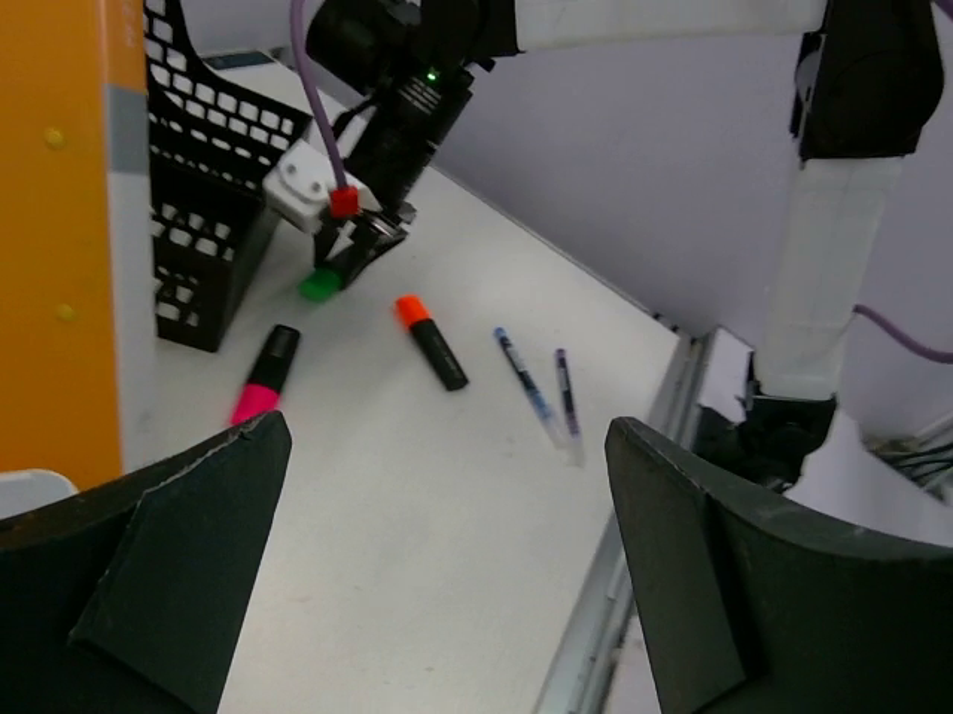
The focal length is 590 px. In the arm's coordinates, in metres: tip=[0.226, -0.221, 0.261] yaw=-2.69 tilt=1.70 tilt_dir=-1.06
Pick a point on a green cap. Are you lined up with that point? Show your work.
Green cap: pixel (322, 286)
Spot straight below the gripper: (272, 711)
Error right in the picture ≈ -0.041 m (as if seen from straight overhead; perspective puts the point's pixel right of the landing spot)
Error up in the picture ≈ 0.328 m
Picture right, in the arm's axes = (cos(yaw), sin(yaw)) = (cos(-2.69), sin(-2.69)) = (-0.900, -0.436)
Picture up, in the arm's axes = (-sin(yaw), cos(yaw)) = (0.436, -0.900)
Move = error right * picture right + error up * picture up = -0.041 * (-0.900, -0.436) + 0.328 * (0.436, -0.900) = (0.180, -0.277) m
New position = tip + move = (0.226, -0.221) + (0.180, -0.277) = (0.406, -0.498) m
Length of the move = sqrt(0.180^2 + (-0.277)^2) = 0.330 m
Lined up (within 0.02 m)? 0.330 >= 0.02, so no
